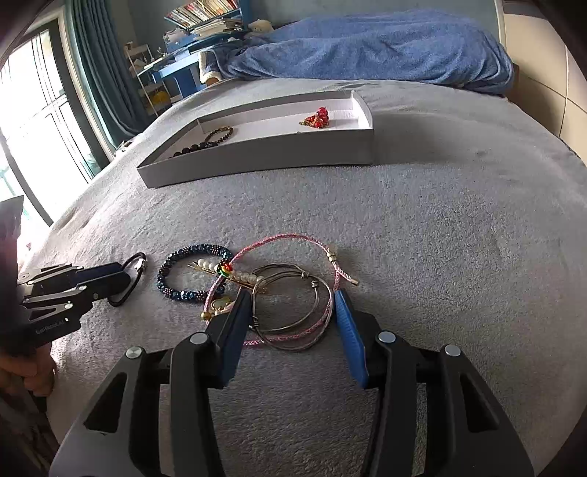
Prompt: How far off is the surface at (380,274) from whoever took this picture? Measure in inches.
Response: 4.9 in.

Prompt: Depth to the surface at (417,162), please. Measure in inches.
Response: Close to 7.7 in.

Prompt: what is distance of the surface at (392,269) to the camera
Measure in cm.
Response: Approximately 12.5 cm.

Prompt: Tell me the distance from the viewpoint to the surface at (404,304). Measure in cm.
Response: 10.8 cm, roughly.

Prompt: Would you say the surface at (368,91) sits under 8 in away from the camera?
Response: Nope.

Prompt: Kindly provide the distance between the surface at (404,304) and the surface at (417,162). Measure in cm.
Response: That's roughly 15.9 cm.

